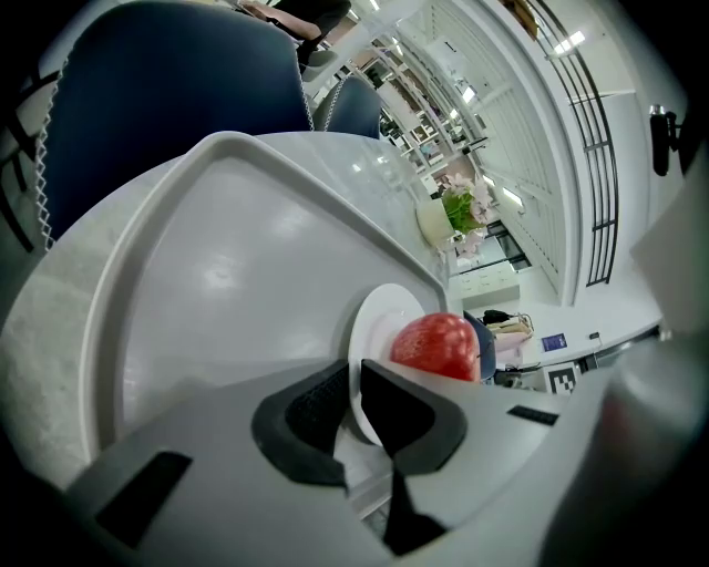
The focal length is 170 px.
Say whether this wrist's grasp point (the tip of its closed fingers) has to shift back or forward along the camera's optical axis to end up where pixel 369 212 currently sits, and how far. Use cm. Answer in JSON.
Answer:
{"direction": "forward", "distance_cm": 13.7}

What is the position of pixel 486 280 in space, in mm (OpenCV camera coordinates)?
(3120, -27, 3341)

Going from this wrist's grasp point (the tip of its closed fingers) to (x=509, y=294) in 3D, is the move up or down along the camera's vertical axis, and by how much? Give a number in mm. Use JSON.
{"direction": "down", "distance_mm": 214}

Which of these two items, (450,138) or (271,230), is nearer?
(271,230)

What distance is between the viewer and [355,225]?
7.11 inches

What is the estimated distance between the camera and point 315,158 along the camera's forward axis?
0.187m

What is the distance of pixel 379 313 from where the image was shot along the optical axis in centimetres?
14.6

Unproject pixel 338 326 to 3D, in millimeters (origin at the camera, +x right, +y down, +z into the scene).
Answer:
(-13, 36, 131)

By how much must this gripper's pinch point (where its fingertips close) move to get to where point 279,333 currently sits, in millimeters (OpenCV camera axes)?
(-55, -21, -12)

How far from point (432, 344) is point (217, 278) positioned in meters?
0.152

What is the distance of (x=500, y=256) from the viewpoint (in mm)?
3545

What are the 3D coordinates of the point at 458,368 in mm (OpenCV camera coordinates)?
(80, 67, 109)

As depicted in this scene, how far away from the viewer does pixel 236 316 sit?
0.082m

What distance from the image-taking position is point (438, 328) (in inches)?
4.79

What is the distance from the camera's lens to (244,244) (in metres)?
0.095

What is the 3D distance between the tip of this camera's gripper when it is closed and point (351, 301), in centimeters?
5.4

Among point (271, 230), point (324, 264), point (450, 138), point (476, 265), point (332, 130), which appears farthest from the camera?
point (476, 265)

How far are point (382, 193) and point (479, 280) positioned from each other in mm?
4350

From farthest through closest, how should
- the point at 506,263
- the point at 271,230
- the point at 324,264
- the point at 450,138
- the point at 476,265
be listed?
the point at 476,265 → the point at 506,263 → the point at 450,138 → the point at 324,264 → the point at 271,230

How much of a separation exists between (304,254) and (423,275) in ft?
0.708

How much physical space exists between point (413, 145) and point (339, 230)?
8.674ft

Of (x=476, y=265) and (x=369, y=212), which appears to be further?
(x=476, y=265)

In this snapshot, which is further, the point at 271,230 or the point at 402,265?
the point at 402,265

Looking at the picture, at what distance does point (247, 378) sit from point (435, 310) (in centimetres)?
29.8

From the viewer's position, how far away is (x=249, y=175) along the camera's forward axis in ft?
0.344

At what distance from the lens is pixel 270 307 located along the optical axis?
9.8cm

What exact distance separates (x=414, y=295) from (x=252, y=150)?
0.254 meters
